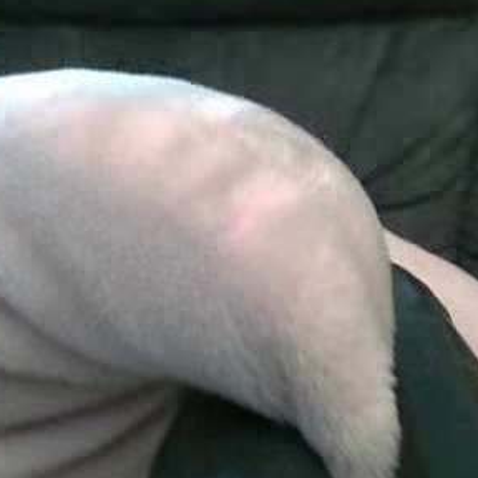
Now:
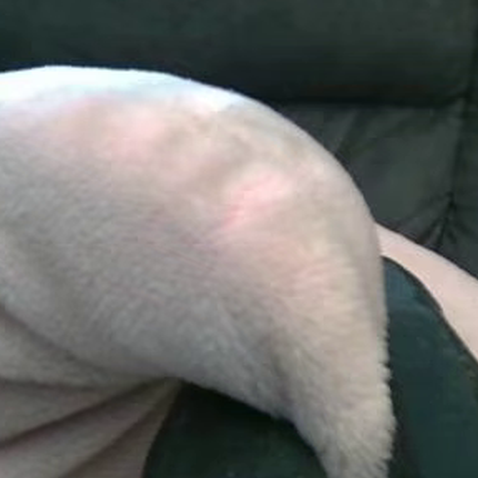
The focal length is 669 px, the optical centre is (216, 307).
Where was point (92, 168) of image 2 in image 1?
moved
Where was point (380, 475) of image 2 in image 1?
moved
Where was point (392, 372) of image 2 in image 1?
on the gripper
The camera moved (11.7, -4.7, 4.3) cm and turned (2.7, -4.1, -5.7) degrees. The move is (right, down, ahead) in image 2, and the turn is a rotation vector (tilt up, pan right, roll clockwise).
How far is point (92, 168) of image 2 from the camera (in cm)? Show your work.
Same point in image 1: it moved, so can't triangulate
Depth by eye ~ 6.1 cm
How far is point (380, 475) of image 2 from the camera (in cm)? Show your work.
Same point in image 1: it moved, so can't triangulate
Depth by eye ~ 5.6 cm
